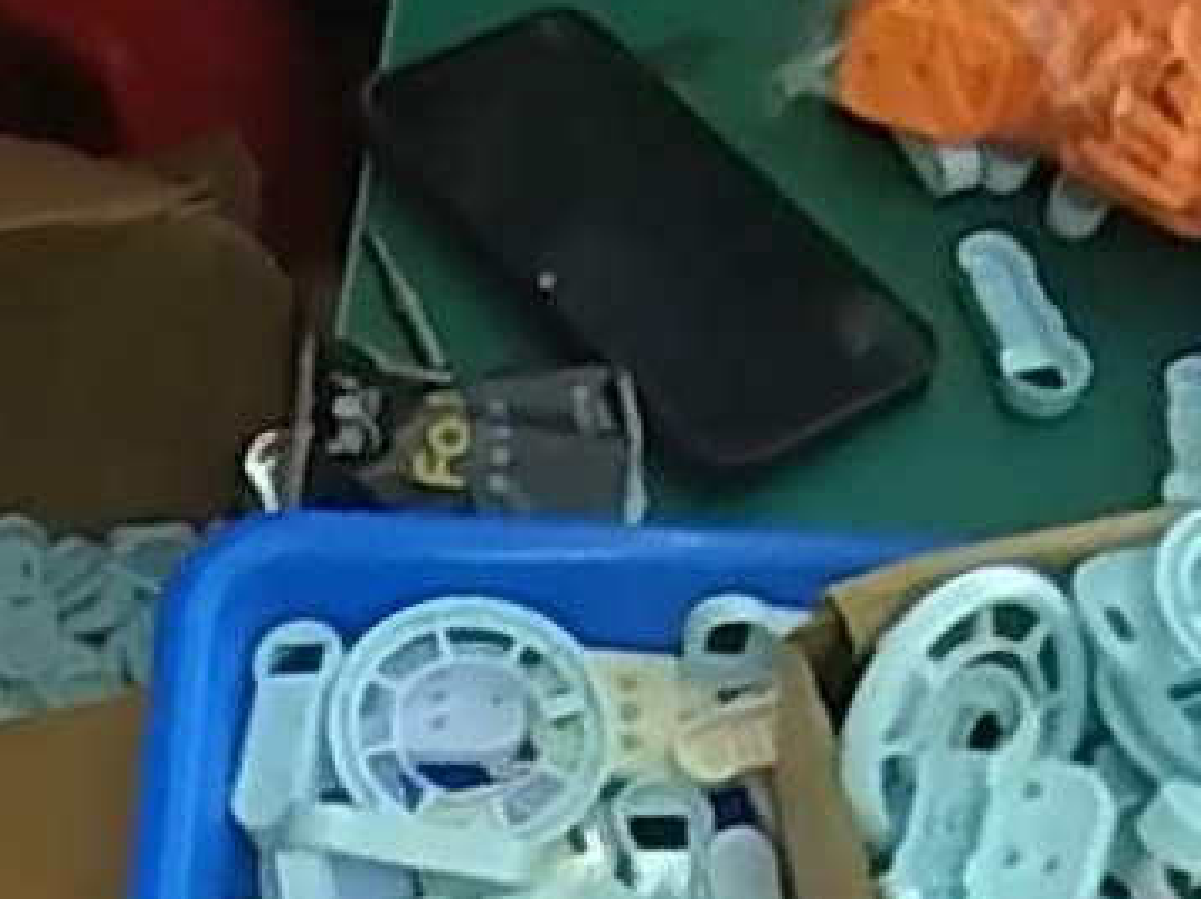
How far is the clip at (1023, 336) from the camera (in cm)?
55.8
